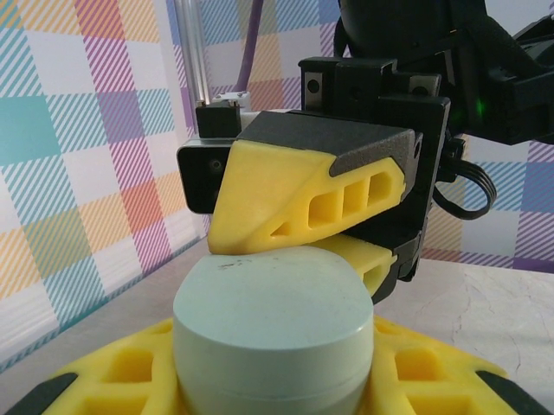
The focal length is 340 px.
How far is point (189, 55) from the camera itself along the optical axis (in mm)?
752

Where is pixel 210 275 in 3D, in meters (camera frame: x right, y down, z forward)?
(-0.013, 0.015, 0.075)

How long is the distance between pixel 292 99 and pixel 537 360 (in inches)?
22.84

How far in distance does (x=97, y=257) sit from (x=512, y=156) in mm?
737

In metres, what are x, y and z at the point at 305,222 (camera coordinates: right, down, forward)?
(0.009, 0.004, 0.092)

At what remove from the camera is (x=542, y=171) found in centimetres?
55.9

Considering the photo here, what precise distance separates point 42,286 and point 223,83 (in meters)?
0.537

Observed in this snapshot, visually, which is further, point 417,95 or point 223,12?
point 223,12

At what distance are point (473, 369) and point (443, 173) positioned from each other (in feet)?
0.437

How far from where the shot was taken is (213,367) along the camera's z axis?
54 mm

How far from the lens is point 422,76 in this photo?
0.125 meters

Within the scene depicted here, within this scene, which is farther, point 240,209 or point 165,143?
point 165,143

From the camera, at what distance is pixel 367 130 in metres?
0.104

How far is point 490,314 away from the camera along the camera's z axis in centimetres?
45.6

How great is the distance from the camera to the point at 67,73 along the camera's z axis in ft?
1.746

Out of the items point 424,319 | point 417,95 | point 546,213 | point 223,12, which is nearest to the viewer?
point 417,95

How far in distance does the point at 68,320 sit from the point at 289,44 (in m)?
0.642

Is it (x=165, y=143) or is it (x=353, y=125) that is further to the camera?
(x=165, y=143)

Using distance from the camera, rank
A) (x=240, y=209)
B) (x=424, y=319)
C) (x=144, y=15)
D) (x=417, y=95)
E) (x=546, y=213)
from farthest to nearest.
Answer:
(x=144, y=15)
(x=546, y=213)
(x=424, y=319)
(x=417, y=95)
(x=240, y=209)

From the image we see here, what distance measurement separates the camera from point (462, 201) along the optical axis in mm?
627

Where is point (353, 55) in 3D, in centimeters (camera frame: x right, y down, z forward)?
(4.8, -9.1, 20.0)

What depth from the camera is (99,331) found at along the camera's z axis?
19.88 inches

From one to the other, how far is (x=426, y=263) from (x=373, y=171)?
1.854 feet
